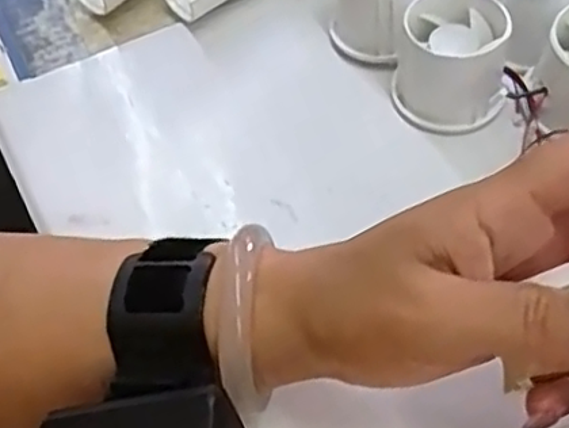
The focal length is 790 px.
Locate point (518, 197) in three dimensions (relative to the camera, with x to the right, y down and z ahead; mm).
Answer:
(72, -5, 240)

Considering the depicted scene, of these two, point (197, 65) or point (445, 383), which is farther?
point (197, 65)

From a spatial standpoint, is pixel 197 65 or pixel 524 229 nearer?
pixel 524 229

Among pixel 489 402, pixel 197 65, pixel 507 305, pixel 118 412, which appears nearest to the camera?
pixel 507 305

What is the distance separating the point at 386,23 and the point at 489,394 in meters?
0.198

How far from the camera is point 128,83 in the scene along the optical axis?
0.439m

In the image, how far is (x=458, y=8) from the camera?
0.396m

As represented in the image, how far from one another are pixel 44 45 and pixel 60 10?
31 mm

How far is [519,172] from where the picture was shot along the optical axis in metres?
0.242

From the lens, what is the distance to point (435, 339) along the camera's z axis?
9.06 inches

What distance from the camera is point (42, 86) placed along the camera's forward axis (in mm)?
436

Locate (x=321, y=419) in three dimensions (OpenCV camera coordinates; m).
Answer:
(0.015, 0.080, 0.310)

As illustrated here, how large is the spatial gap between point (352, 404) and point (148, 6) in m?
0.277

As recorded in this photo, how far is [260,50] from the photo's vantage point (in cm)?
44.5

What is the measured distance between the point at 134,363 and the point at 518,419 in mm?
148

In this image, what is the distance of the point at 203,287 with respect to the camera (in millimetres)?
280

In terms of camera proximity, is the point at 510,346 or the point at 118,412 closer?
the point at 510,346

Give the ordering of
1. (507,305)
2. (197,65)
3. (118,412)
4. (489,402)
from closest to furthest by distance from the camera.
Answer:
(507,305) < (118,412) < (489,402) < (197,65)

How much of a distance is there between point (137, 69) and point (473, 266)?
26.6cm

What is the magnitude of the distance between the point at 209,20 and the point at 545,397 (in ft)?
0.977

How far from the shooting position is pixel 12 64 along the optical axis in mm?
447

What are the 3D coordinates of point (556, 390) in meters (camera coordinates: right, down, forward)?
(0.085, 0.055, 0.248)

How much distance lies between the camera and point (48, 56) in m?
0.448
